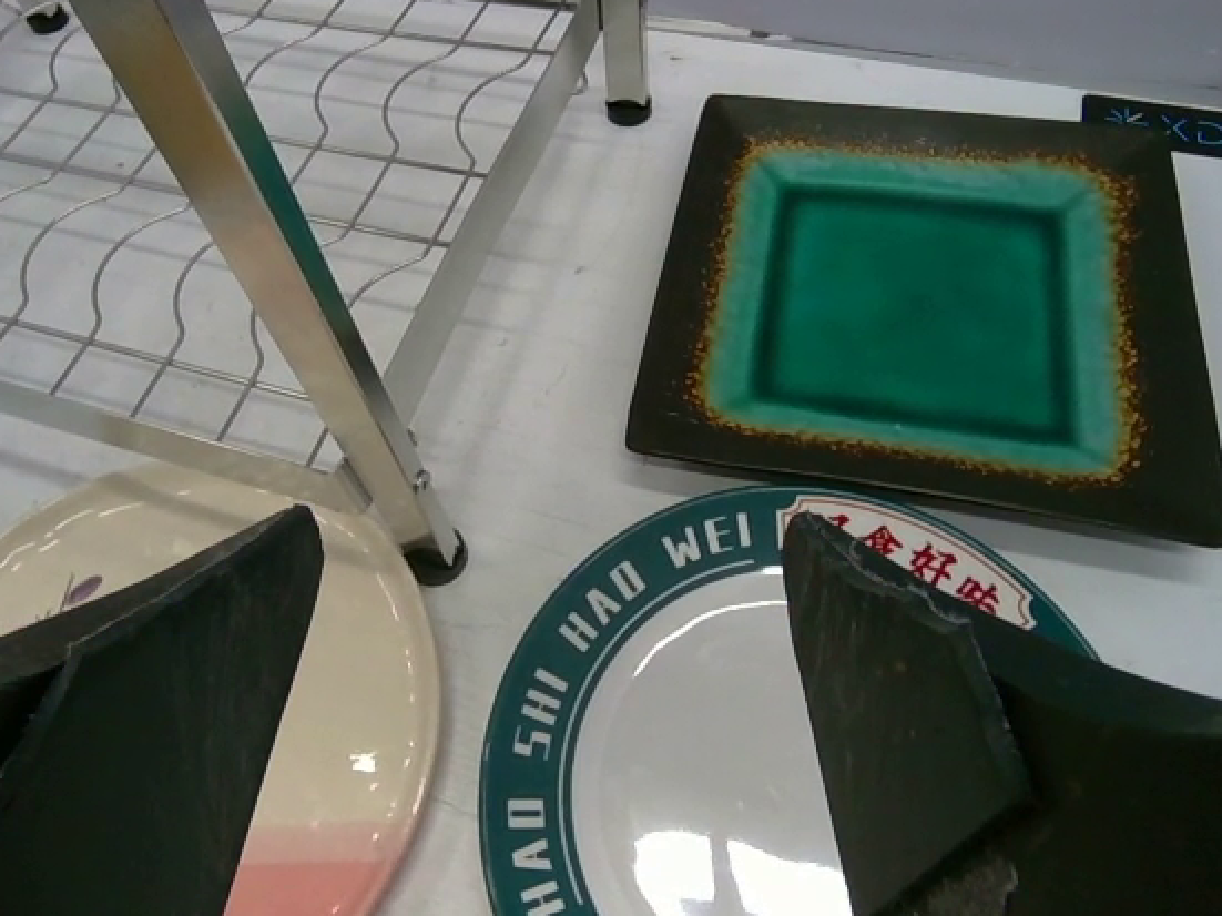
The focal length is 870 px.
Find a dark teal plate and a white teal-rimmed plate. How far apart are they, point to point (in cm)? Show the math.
Dark teal plate: at (937, 302), depth ≈ 35.9 cm
White teal-rimmed plate: at (657, 823), depth ≈ 27.1 cm
Offset in the image plane ≈ 21.5 cm
Depth offset = 35.9 − 27.1 = 8.8 cm
Total distance = √(offset in the image plane² + depth offset²) = √(21.5² + 8.8²) = 23.2 cm
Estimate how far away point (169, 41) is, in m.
0.143
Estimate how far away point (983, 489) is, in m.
0.310
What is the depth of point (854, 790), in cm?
11.3
